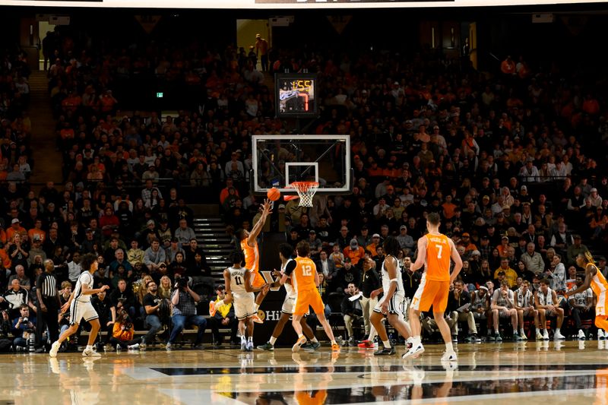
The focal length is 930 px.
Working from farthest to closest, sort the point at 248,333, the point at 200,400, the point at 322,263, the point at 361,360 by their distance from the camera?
the point at 322,263
the point at 248,333
the point at 361,360
the point at 200,400

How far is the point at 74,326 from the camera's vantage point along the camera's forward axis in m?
15.1

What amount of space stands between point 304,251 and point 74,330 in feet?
13.0

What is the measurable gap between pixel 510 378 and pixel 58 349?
846cm

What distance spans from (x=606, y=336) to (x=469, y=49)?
18863 millimetres

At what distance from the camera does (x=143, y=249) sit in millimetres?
20500

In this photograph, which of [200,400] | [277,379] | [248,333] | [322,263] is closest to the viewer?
[200,400]

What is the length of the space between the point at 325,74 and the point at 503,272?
11079 mm

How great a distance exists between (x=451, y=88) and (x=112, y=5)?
490 inches

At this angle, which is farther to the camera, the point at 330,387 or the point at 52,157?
the point at 52,157

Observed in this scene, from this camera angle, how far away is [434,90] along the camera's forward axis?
2892 centimetres

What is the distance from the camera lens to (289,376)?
10.8 metres

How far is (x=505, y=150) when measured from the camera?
25828 millimetres

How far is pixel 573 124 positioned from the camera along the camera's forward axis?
28.3 metres

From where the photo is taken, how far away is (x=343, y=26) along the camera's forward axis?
33312 millimetres

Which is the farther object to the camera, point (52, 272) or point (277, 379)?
point (52, 272)

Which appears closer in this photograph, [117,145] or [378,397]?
[378,397]

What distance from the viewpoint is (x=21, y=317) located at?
679 inches

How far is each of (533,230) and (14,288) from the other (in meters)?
12.1

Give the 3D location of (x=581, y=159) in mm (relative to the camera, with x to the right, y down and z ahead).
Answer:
(7770, -1215, 26094)

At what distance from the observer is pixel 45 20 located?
1124 inches

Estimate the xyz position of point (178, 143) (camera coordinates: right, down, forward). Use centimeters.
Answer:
(-334, -158, 2483)

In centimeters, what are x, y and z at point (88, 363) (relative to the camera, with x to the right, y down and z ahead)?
(-312, 233, 1347)
